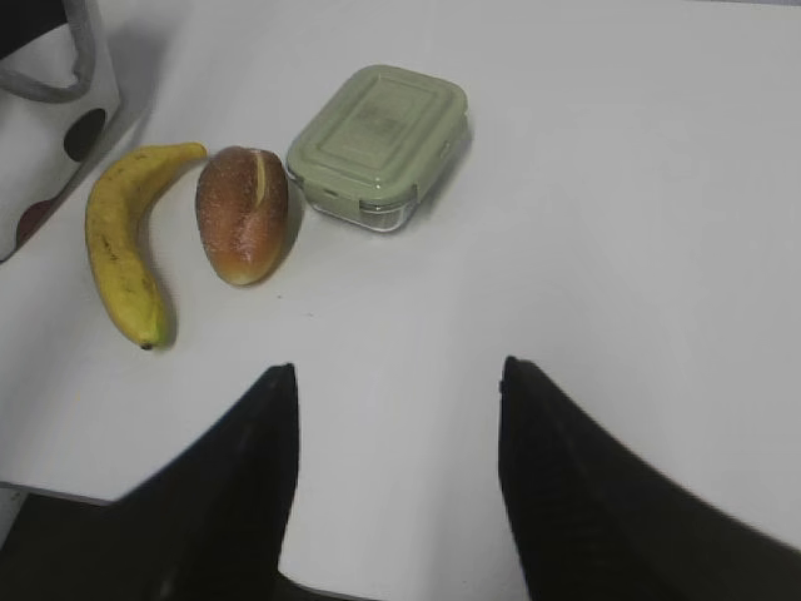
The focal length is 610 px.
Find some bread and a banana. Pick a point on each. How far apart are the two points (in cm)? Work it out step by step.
Bread: pixel (240, 200), depth ≈ 42.2 cm
Banana: pixel (129, 187), depth ≈ 47.2 cm
Offset across the image ≈ 9.9 cm
Depth offset = 47.2 − 42.2 = 5.0 cm
Distance = √(offset across the image² + depth offset²) = √(9.9² + 5.0²) = 11.1 cm
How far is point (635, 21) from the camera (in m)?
0.61
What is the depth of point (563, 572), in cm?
8.3
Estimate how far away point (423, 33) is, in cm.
62.4
